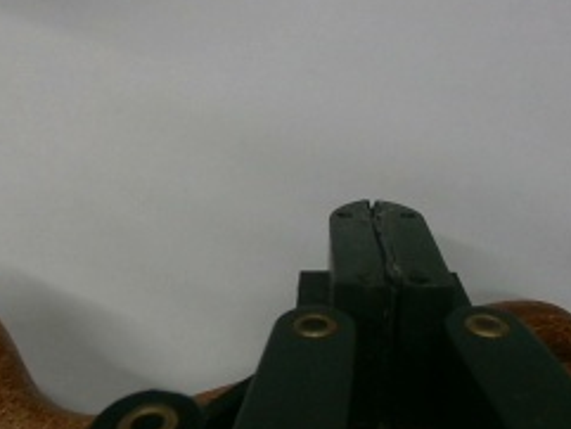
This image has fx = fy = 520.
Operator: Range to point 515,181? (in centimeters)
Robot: 13.2 cm
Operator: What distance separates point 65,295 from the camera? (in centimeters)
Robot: 13.0 cm
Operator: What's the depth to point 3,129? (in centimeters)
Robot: 15.6 cm
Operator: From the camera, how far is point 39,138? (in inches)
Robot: 6.0 in
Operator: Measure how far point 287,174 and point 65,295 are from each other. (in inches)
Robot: 2.5 in
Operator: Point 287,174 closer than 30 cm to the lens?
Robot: Yes
